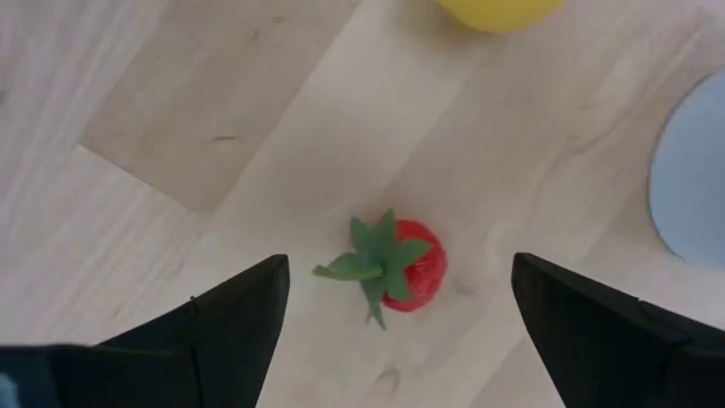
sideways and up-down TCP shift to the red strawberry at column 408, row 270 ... right: 0.003 metres / down: 0.007 metres
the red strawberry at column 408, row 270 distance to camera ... 0.121 metres
